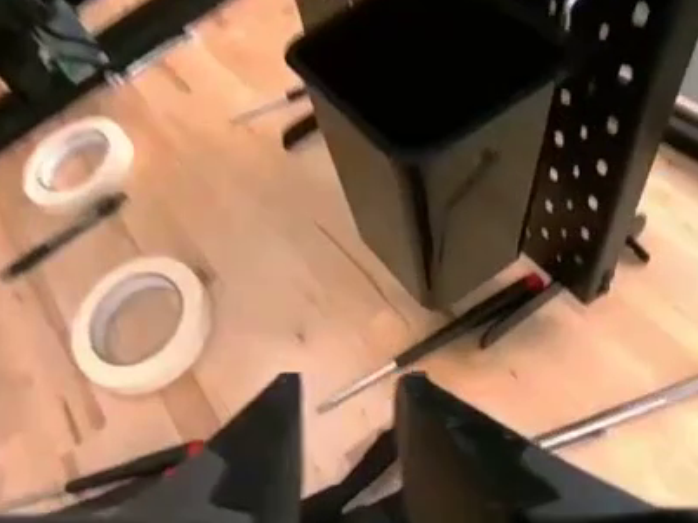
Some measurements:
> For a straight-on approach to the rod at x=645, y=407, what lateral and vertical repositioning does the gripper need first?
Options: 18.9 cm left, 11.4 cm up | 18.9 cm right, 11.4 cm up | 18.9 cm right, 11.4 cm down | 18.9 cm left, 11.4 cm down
18.9 cm right, 11.4 cm down
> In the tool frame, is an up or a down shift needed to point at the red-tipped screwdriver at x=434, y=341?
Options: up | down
down
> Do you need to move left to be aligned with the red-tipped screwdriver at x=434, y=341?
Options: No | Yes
No
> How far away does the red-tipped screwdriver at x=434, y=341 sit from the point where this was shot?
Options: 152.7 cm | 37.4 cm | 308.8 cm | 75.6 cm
37.4 cm
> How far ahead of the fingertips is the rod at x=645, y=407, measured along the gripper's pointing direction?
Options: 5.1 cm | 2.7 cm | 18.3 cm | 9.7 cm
18.3 cm
